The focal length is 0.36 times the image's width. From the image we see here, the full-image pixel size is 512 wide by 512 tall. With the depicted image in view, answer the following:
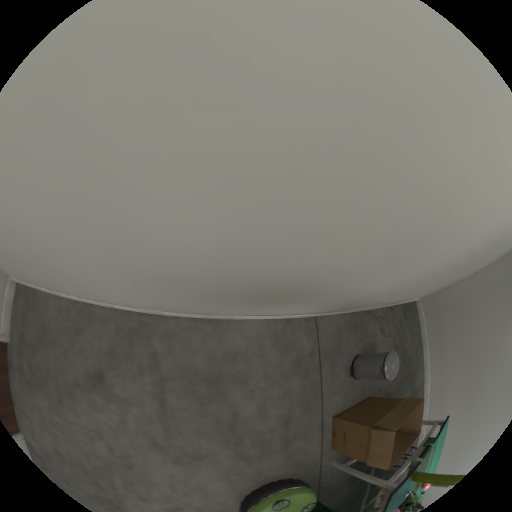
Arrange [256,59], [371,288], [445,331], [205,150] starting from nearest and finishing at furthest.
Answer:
1. [256,59]
2. [205,150]
3. [371,288]
4. [445,331]

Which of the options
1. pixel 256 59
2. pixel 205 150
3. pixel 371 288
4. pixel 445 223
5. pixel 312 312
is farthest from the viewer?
pixel 312 312

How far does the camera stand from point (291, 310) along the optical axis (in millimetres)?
1002

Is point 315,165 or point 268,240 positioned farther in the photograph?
point 268,240

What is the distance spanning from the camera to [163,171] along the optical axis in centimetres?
15.2

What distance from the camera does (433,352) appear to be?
157.2 cm

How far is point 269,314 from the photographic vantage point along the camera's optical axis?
1.09 meters

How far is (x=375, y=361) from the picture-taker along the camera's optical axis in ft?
3.45

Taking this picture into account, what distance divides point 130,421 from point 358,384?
1.78 metres

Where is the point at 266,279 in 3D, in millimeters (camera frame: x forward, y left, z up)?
(461, -27, -60)

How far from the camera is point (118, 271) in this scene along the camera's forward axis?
374 millimetres

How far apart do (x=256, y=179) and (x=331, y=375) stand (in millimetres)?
1540

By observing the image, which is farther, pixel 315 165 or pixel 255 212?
pixel 255 212

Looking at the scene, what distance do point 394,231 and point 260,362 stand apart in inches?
42.89

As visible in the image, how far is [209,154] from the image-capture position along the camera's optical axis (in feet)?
0.47

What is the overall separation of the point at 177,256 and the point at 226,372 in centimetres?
94.5

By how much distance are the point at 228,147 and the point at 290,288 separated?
1.574ft

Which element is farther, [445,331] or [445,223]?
[445,331]

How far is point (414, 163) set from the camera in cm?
13.6

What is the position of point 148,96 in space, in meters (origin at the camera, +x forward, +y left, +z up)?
(0.082, 0.080, 0.118)

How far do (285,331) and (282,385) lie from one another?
392 mm

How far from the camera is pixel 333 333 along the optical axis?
4.361ft

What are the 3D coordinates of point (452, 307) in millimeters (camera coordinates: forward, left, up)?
(1470, -2853, -748)
